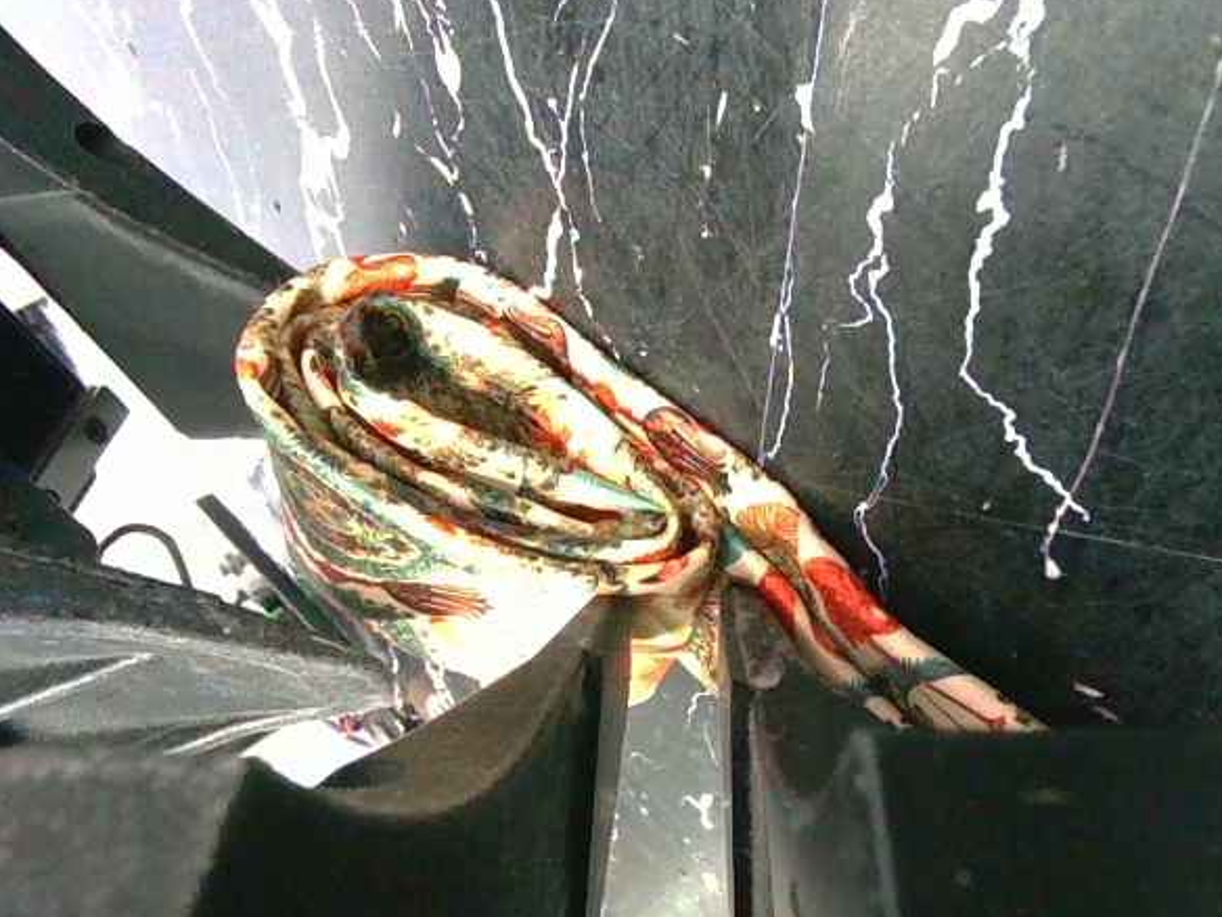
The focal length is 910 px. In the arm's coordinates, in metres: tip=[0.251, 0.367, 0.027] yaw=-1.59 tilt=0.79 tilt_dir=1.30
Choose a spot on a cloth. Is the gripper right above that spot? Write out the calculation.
Cloth: pixel (503, 480)
Spot straight below the gripper: (669, 606)
Gap right in the picture ≈ -0.024 m
Gap up in the picture ≈ 0.021 m
Picture right, in the arm's axes = (cos(yaw), sin(yaw)) = (cos(-1.59), sin(-1.59)) = (-0.019, -1.000)
Picture up, in the arm's axes = (-sin(yaw), cos(yaw)) = (1.000, -0.019)
Move = gap right · picture right + gap up · picture up = -0.024 · (-0.019, -1.000) + 0.021 · (1.000, -0.019) = (0.021, 0.024) m
Goal = tip + move = (0.251, 0.367) + (0.021, 0.024) = (0.272, 0.391) m
Length of the move = √(0.021² + 0.024²) = 0.032 m
Lined up (within 0.02 m)? 0.032 ≥ 0.02, so no
